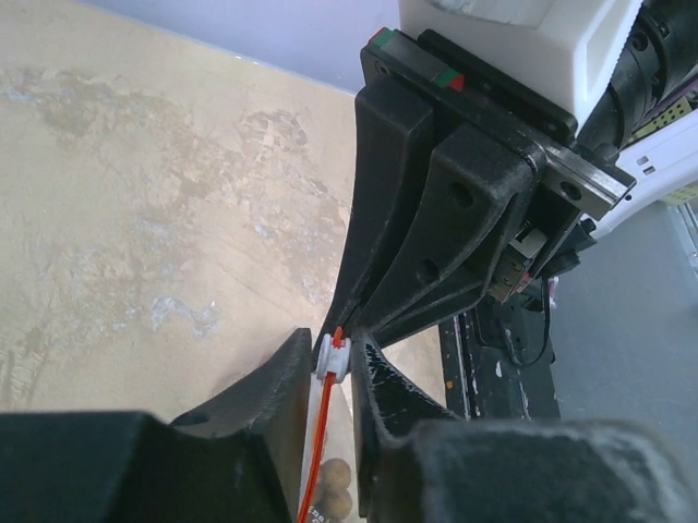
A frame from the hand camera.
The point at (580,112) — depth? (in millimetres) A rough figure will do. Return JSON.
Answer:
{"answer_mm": 100}
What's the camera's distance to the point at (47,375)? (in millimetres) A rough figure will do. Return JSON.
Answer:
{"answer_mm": 311}
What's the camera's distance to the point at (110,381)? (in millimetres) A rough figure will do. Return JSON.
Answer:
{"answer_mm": 326}
